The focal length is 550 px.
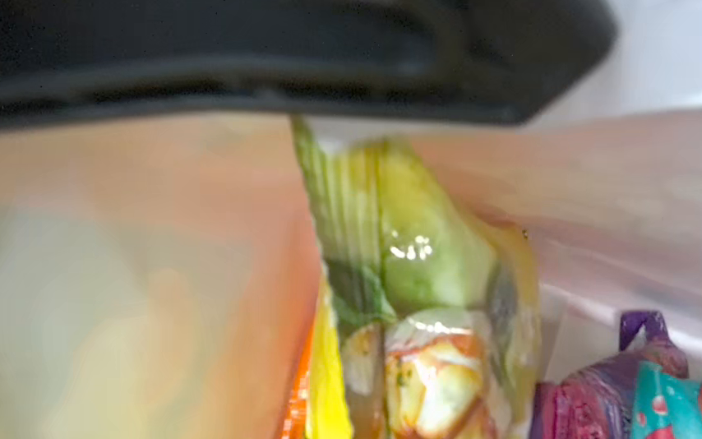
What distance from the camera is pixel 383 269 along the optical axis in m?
0.09

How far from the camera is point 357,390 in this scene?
0.266ft

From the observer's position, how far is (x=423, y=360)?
81 mm

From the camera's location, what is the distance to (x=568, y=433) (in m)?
0.14

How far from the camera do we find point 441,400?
0.08 meters
